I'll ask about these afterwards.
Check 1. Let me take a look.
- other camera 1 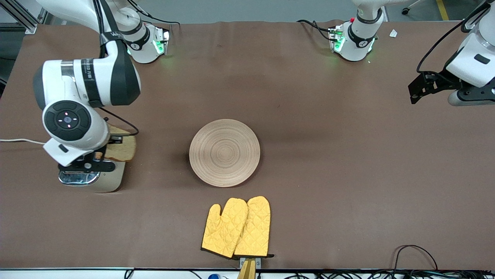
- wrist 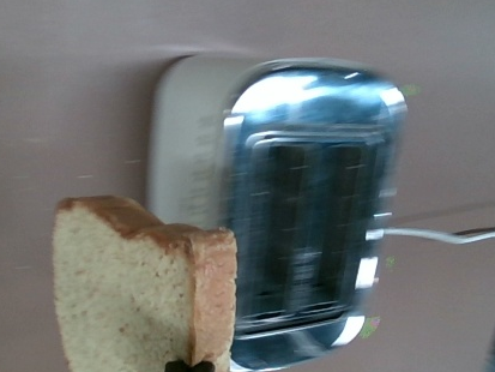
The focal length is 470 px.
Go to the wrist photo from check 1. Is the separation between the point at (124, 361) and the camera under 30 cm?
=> yes
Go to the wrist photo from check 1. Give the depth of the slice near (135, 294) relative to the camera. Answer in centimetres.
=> 16.4
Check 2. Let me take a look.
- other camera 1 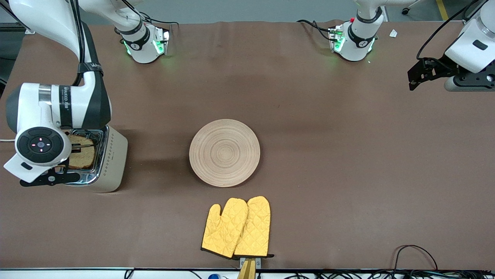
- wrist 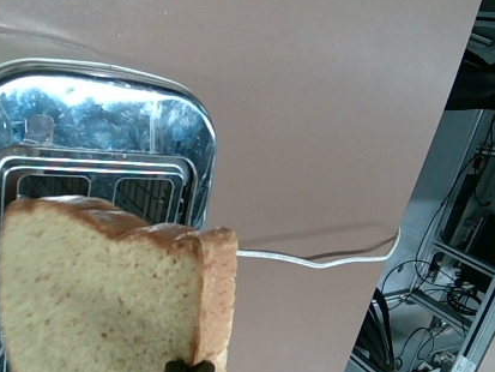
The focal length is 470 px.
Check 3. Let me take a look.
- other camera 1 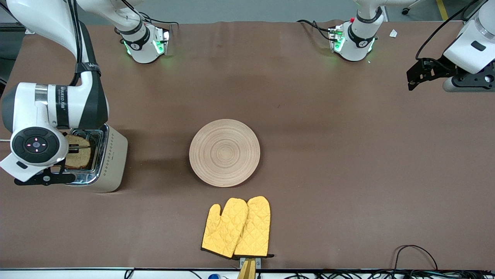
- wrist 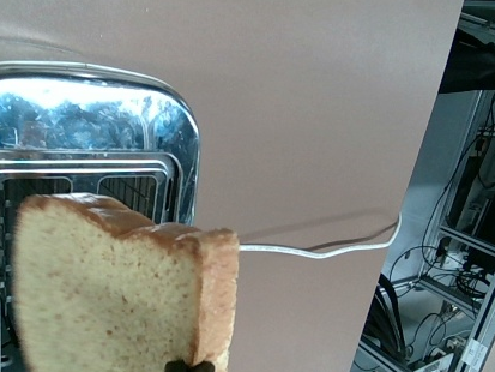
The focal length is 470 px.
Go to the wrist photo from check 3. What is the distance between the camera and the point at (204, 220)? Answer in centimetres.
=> 54.2
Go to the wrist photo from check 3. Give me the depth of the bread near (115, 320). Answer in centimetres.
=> 16.9
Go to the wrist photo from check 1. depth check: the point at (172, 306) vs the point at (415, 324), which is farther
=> point at (415, 324)
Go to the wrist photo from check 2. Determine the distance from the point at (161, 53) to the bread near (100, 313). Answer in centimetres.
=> 31.9
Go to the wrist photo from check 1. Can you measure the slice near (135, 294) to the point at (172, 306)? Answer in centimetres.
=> 2.1
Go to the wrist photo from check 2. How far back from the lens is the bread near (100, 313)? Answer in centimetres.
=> 17.3
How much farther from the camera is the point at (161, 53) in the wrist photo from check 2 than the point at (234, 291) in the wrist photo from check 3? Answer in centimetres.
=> 28.6
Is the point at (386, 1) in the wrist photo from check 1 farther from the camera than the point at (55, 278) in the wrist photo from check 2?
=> yes
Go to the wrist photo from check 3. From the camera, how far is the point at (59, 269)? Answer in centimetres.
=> 18.7
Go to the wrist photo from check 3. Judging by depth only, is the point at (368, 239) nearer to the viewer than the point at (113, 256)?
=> no
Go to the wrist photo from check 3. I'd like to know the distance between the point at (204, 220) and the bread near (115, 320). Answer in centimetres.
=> 37.3
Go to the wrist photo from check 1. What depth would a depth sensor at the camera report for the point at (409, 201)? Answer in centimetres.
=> 66.0
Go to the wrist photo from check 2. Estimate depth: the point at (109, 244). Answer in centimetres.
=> 17.0
